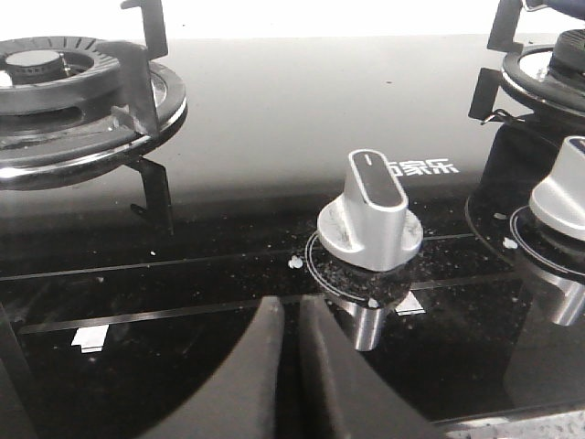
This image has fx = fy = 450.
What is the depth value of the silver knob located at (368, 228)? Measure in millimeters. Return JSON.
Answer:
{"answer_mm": 163}
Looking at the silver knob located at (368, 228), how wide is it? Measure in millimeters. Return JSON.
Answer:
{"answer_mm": 37}
